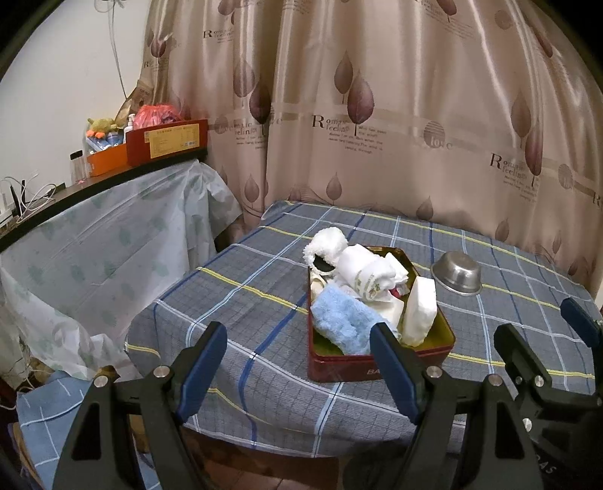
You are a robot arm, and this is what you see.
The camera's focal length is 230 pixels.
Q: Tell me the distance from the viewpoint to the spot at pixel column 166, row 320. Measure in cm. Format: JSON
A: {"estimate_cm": 31.1}
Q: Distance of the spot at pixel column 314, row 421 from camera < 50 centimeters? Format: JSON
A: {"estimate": true}
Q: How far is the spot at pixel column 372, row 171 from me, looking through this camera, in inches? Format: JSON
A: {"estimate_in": 23.7}
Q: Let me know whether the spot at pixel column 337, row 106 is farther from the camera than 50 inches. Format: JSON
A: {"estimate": false}
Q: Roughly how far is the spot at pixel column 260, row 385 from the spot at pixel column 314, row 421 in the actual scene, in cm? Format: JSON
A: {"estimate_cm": 7.5}
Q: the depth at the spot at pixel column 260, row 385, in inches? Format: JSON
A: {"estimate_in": 9.3}
